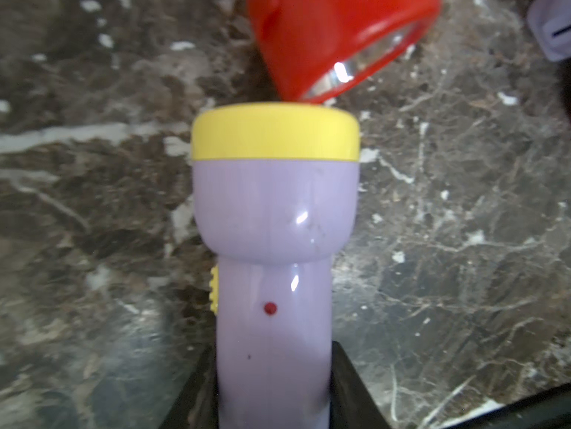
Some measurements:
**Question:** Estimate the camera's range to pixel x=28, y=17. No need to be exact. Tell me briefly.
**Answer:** Roughly 0.07 m from the viewpoint.

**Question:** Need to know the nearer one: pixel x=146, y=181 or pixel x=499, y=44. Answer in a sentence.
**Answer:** Pixel x=146, y=181 is nearer.

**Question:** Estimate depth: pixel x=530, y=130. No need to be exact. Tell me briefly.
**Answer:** About 0.12 m.

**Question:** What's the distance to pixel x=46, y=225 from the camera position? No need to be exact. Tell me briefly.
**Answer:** 0.08 m, roughly.

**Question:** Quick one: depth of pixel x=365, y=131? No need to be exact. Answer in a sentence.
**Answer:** It's roughly 0.10 m from the lens.

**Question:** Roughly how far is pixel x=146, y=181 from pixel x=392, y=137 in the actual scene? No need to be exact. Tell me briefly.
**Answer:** 0.10 m

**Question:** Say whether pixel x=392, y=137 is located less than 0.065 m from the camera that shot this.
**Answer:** No

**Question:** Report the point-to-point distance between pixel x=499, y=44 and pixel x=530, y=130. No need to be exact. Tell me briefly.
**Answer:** Somewhere around 0.04 m.

